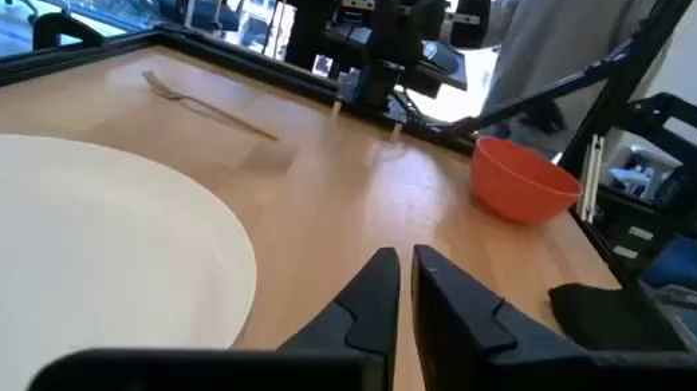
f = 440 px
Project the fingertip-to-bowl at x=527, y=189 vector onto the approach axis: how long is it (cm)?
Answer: 39.1
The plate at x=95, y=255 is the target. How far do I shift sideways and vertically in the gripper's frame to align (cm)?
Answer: left 18.9 / down 8.0
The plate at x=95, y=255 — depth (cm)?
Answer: 28.5
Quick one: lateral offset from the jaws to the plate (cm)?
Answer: left 18.9
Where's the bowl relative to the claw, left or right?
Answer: right
